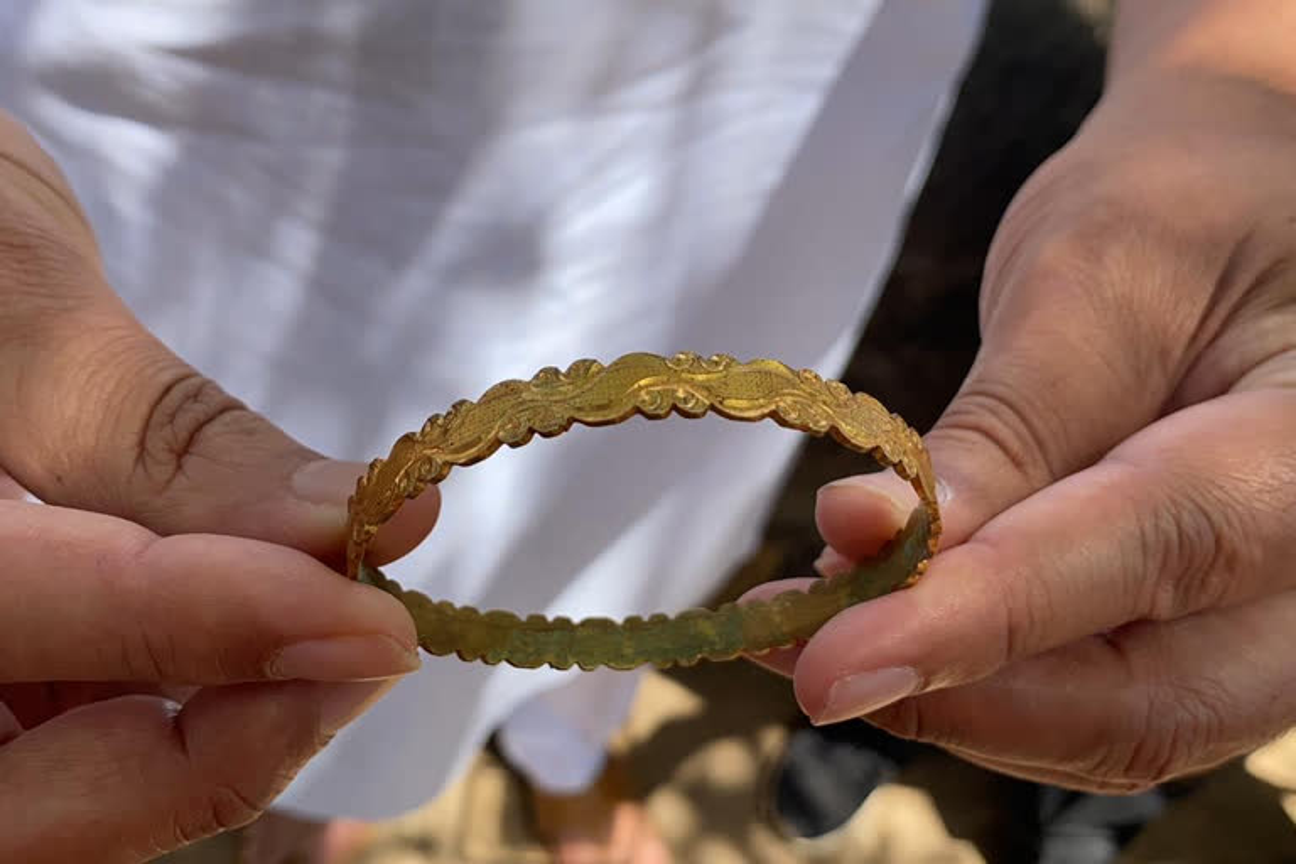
Question: Let me know the length of the gold bangle. I need it in m. Tell me briefly.
Answer: It comes to about 0.067m.

Question: camera to the gold bangle distance pls
I need it in m. Tell me briefly.
Answer: Roughly 0.210m from the viewpoint.

